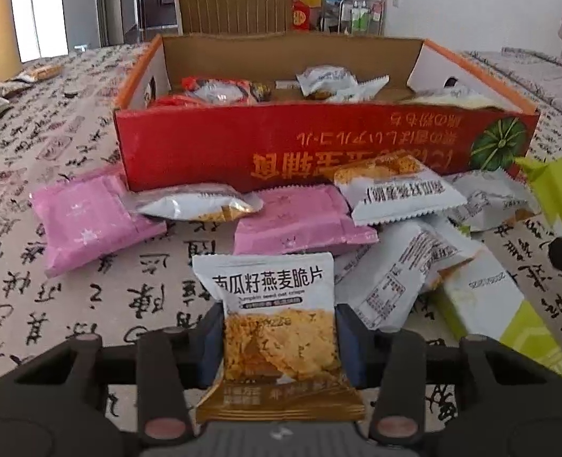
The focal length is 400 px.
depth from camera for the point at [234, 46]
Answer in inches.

16.5 inches.

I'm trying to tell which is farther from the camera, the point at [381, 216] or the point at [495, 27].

The point at [495, 27] is more distant.

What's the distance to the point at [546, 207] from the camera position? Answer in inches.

The point at [546, 207] sits about 7.9 inches away.

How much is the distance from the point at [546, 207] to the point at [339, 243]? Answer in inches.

Approximately 5.2 inches.

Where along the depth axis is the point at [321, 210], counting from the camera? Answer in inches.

8.3 inches or so.

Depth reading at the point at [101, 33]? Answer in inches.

It's roughly 118.3 inches from the lens.

